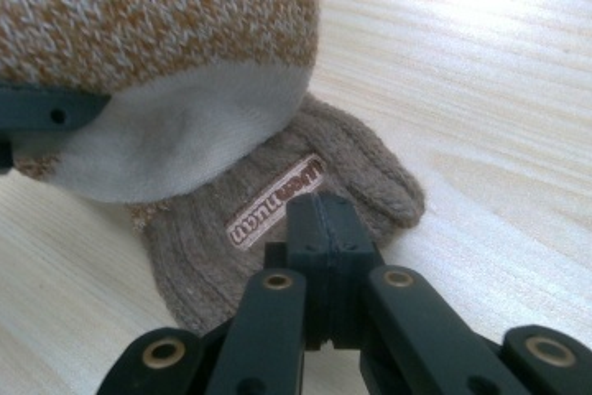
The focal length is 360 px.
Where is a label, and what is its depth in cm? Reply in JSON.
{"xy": [277, 201], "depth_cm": 12.9}
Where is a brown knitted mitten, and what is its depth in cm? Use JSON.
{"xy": [206, 254], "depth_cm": 12.4}
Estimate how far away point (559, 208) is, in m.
0.125
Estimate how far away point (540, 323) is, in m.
0.116
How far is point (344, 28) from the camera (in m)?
0.169
